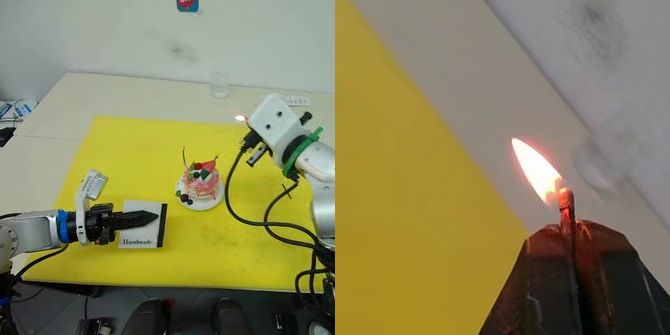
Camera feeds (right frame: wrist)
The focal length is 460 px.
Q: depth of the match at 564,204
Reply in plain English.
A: The match at 564,204 has a depth from the camera of 10.1 centimetres.
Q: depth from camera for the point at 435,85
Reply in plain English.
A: The point at 435,85 lies at roughly 46.8 centimetres from the camera.
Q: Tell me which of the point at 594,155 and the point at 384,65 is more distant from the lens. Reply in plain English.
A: In terms of distance to the camera, between the point at 594,155 and the point at 384,65 the larger belongs to the point at 594,155.
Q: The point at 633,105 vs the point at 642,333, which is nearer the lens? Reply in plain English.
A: Looking at the point at 633,105 and the point at 642,333, what sits nearer the lens is the point at 642,333.
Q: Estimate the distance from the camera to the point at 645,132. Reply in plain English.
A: The camera sees the point at 645,132 at a depth of 60.9 centimetres.
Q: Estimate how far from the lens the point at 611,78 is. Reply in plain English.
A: From the lens, the point at 611,78 is about 62.1 centimetres away.
